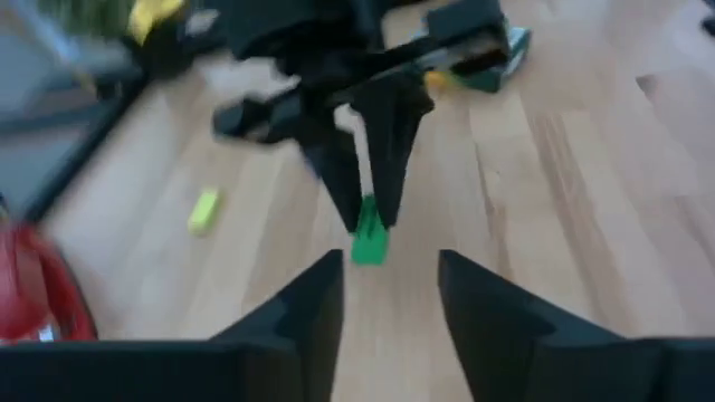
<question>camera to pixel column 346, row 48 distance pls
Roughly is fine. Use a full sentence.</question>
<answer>The depth of pixel column 346, row 48 is 8 inches.</answer>
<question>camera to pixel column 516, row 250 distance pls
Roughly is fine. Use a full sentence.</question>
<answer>The depth of pixel column 516, row 250 is 10 inches.</answer>
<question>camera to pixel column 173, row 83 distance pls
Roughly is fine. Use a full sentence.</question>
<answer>The depth of pixel column 173, row 83 is 23 inches.</answer>
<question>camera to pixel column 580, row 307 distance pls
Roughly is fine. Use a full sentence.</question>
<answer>The depth of pixel column 580, row 307 is 8 inches.</answer>
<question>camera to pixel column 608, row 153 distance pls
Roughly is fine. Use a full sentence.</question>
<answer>The depth of pixel column 608, row 153 is 11 inches.</answer>
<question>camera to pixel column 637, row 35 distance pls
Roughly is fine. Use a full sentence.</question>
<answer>The depth of pixel column 637, row 35 is 14 inches.</answer>
